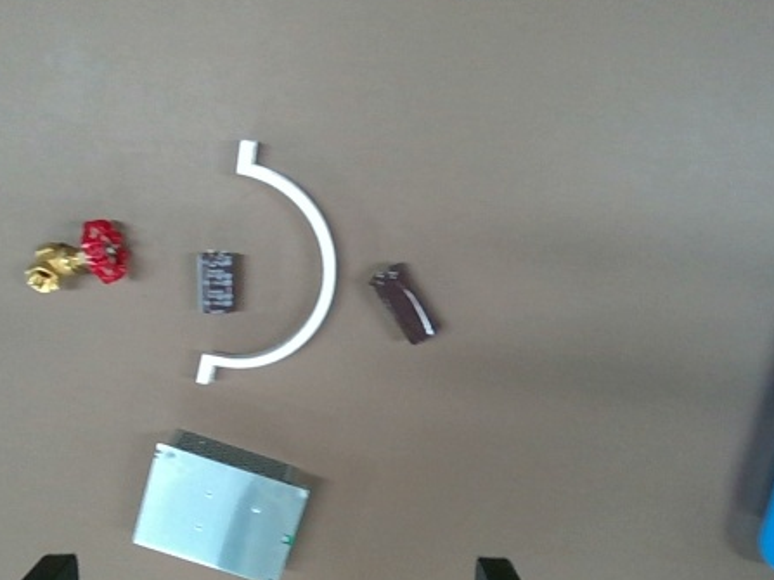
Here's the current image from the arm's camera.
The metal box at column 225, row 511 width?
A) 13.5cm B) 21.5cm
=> A
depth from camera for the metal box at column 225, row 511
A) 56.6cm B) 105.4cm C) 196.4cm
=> A
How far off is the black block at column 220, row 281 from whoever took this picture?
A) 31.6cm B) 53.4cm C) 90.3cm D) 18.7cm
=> B
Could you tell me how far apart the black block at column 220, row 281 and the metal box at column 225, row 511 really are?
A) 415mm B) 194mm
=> B
